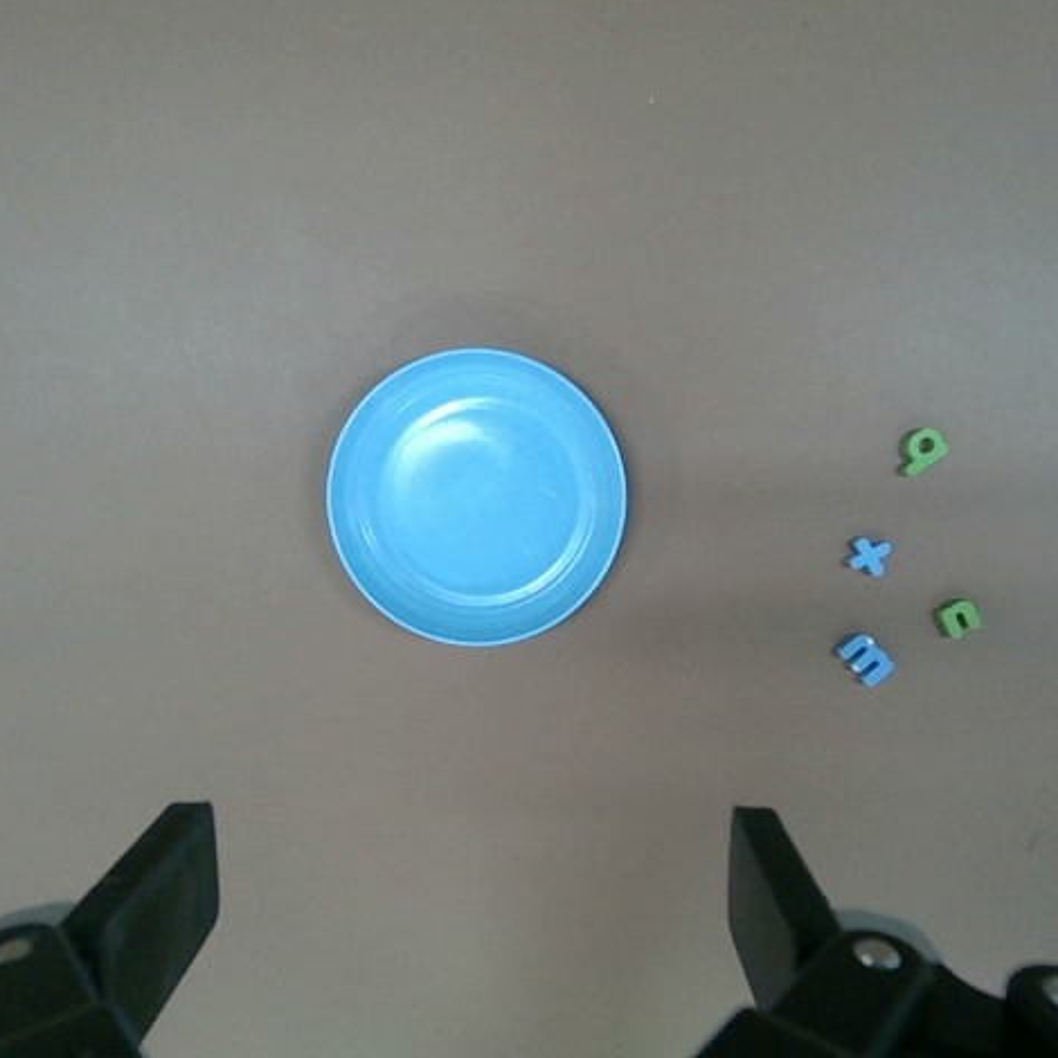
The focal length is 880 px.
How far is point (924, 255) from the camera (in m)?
0.59
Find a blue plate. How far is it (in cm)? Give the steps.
Pixel: (478, 471)
Edges: (329, 497), (624, 497)
Apparent size = 624 − 329 = 295 px
Physical size ≈ 19.8 cm
Distance from the camera = focal length × physical size ÷ apparent size = 880 × 19.8 ÷ 295 = 59.1 cm
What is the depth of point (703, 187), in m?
0.58
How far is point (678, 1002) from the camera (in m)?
0.66
